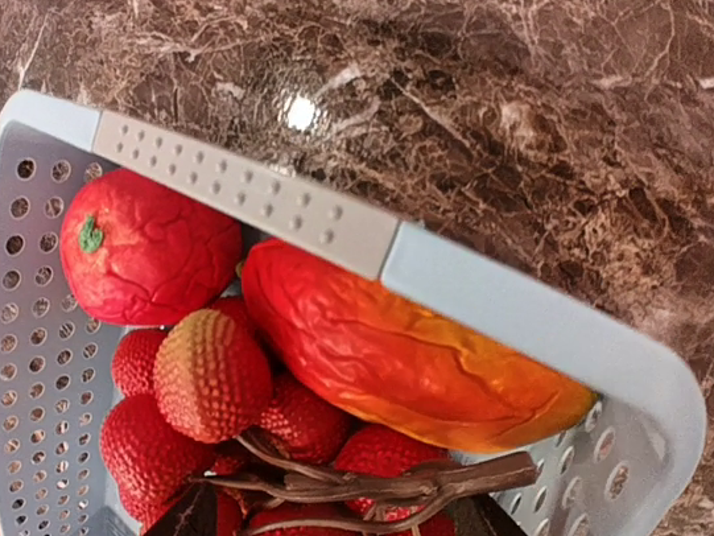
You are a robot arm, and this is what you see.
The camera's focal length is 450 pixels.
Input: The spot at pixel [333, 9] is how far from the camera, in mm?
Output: 158 millimeters
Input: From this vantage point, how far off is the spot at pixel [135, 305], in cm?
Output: 13.4 centimeters
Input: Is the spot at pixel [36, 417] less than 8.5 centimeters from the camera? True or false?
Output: false
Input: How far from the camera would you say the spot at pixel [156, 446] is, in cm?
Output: 12.1 centimeters
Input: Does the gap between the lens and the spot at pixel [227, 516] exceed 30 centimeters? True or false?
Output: false
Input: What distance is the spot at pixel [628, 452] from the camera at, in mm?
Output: 75 millimeters
